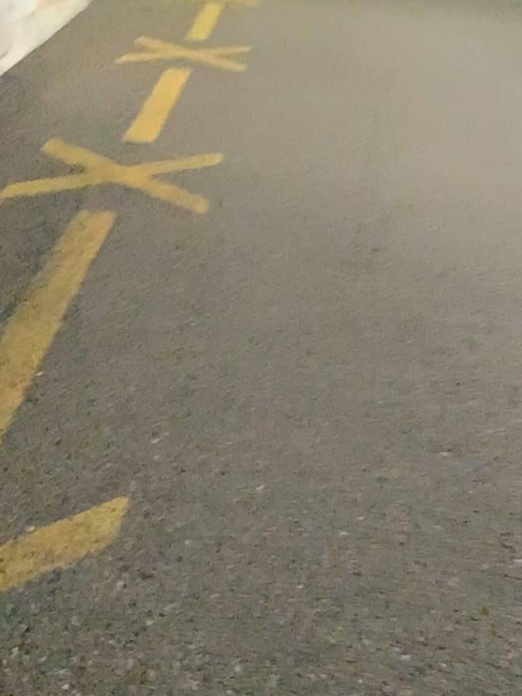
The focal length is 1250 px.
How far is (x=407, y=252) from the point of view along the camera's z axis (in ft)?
14.9

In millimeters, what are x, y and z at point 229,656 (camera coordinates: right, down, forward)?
(-54, 555, 2351)

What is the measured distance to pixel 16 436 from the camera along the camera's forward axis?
310 centimetres

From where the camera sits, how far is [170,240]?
449 centimetres

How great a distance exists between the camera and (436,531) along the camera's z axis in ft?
9.15

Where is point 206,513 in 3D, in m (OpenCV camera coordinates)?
(-0.12, 0.36, 2.81)

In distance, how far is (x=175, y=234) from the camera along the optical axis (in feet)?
14.9

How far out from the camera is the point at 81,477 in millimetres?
2924

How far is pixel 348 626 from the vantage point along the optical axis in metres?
2.45

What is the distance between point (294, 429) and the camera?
3.21 metres

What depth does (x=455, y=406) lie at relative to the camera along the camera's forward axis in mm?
3391
